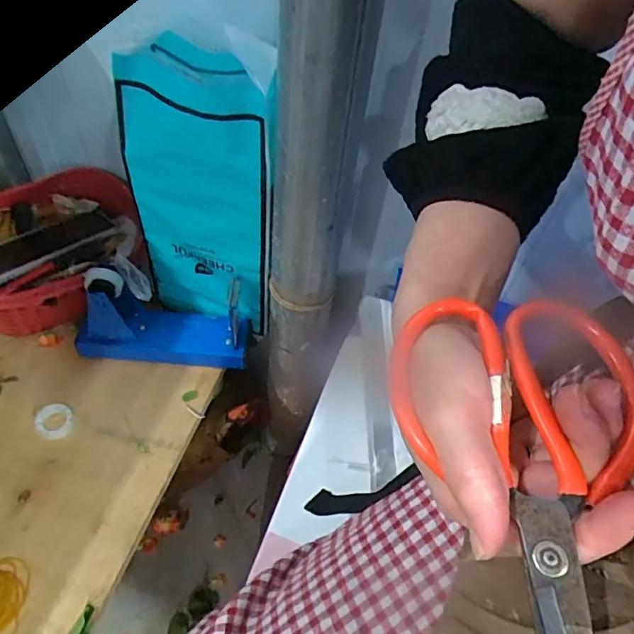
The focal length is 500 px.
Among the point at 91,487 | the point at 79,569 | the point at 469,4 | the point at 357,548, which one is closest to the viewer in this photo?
the point at 469,4

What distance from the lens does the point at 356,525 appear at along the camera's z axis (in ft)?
1.192

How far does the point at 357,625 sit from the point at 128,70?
0.438m

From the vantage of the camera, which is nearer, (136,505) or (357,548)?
(357,548)

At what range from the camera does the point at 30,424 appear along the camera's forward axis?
559 mm

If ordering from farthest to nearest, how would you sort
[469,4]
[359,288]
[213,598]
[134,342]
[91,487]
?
[213,598]
[359,288]
[134,342]
[91,487]
[469,4]

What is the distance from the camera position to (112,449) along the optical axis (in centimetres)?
55.2

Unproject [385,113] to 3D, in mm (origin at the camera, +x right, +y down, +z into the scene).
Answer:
(63, -188, 463)

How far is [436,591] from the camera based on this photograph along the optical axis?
0.299 meters

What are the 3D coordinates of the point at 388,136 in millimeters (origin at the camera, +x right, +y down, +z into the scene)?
(70, -175, 488)

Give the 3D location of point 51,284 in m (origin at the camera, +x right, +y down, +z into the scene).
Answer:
(-0.294, -0.036, 0.555)

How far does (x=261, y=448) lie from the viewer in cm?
88.1

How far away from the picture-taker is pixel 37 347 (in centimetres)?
61.8

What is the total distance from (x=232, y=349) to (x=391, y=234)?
0.238 metres

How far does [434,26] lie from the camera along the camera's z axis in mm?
443

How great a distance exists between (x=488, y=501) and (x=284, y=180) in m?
0.341

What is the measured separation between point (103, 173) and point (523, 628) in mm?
614

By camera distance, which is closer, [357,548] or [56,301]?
[357,548]

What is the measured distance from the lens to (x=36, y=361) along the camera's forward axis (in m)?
0.610

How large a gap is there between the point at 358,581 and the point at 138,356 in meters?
0.400

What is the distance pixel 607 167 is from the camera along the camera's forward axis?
0.198 meters

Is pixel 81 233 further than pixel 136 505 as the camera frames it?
Yes

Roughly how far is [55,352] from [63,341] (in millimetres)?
16
